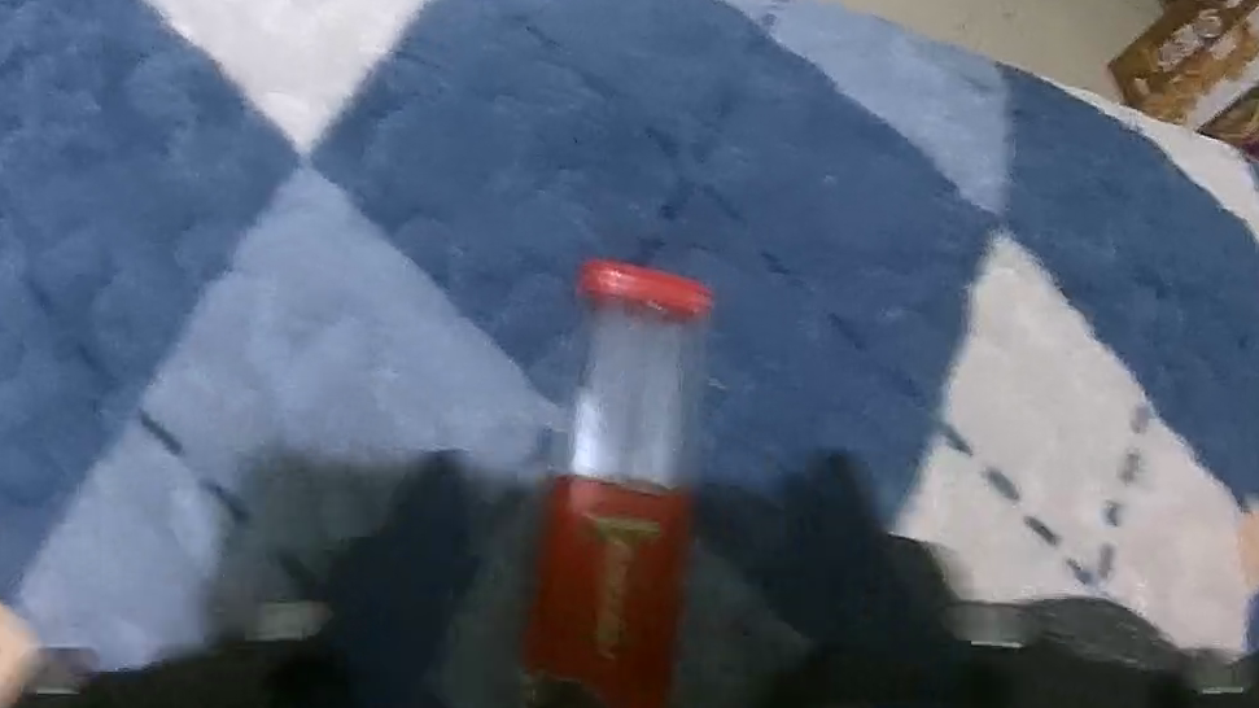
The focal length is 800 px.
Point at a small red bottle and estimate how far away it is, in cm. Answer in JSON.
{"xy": [613, 542], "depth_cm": 11.1}
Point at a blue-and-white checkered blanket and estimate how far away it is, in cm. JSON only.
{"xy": [66, 232], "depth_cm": 10.8}
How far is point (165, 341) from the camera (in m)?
0.109
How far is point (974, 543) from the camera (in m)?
0.137
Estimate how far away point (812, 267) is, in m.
0.148
